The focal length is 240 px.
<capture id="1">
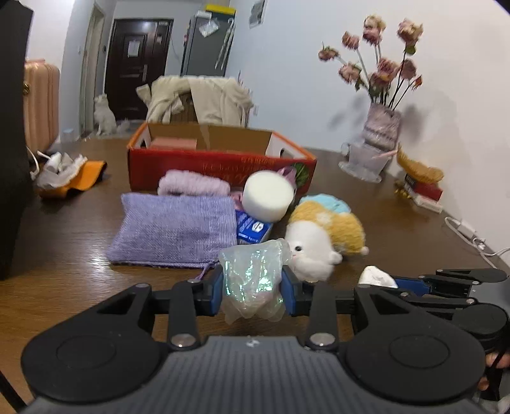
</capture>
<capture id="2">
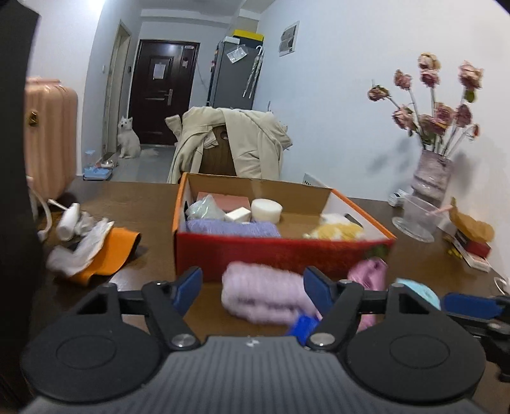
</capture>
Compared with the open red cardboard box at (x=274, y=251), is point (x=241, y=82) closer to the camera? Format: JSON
{"value": false}
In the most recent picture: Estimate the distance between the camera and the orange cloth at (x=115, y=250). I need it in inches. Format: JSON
{"value_in": 10.8}
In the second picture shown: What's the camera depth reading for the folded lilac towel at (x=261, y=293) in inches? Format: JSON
{"value_in": 9.2}
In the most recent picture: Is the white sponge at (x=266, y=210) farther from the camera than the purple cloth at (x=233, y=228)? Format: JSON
{"value": true}
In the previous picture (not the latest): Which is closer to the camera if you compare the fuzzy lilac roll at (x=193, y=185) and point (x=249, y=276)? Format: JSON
{"value": "point (x=249, y=276)"}
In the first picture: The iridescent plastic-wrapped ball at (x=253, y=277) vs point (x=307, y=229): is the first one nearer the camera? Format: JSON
{"value": true}
